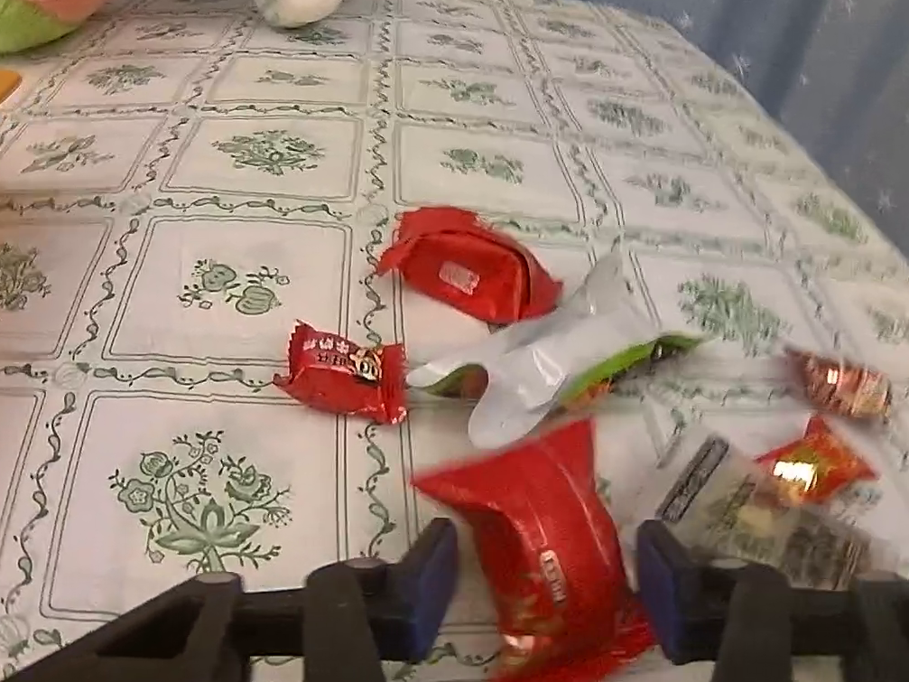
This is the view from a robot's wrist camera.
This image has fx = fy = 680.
Suppose the long red snack packet at [555, 558] and the red candy at [469, 265] traded spots. Would the long red snack packet at [555, 558] then be farther from the camera than the red candy at [469, 265]?
Yes

Towing the long red snack packet at [555, 558] and the red candy at [469, 265] away from the lens together, is the red candy at [469, 265] the trailing one?
No

